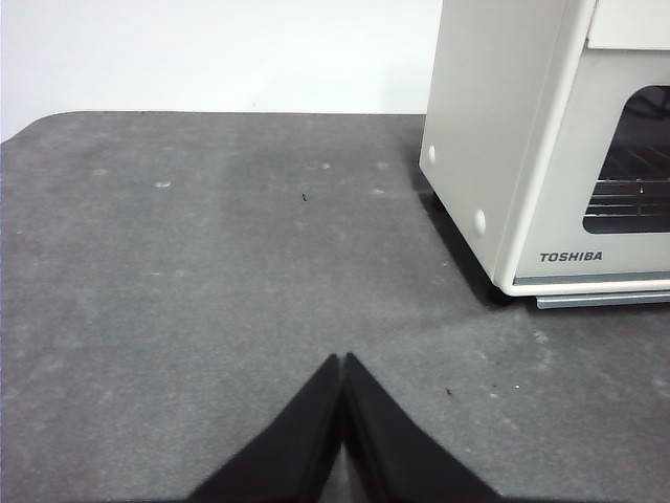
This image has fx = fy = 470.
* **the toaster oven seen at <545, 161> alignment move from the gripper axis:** right: 10.8 cm, up: 2.7 cm
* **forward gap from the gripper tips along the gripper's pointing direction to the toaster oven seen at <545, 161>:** 15.1 cm
